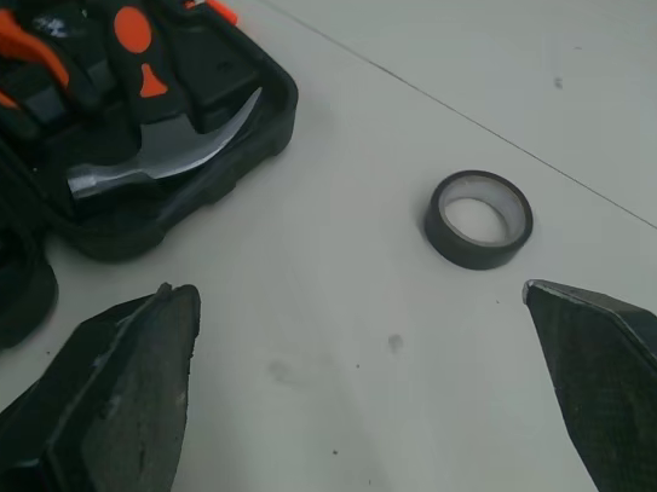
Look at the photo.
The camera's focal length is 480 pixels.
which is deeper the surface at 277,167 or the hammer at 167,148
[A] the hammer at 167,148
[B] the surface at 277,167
B
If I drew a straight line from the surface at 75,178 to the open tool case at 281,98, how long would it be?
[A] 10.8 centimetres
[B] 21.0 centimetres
A
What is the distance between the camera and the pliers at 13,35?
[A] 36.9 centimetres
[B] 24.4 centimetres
B
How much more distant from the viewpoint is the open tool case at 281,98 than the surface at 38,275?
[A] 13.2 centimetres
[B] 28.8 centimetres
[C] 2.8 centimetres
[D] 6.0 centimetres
D
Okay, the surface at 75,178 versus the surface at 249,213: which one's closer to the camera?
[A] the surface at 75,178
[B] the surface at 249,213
A
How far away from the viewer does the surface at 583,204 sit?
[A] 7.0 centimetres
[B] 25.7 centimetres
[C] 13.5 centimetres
B
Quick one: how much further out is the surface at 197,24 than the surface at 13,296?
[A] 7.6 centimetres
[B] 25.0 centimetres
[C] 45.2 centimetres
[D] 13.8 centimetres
A
